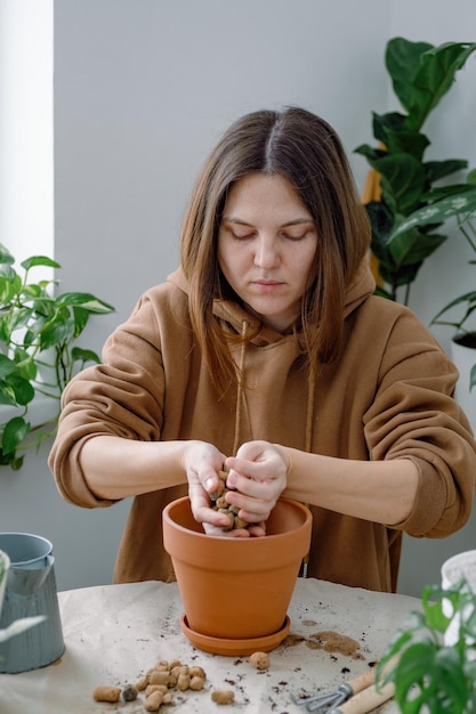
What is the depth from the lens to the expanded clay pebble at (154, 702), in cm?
109.3
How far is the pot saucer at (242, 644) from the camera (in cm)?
124.3
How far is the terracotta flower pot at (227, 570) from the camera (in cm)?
123.2
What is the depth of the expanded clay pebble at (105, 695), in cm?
111.1
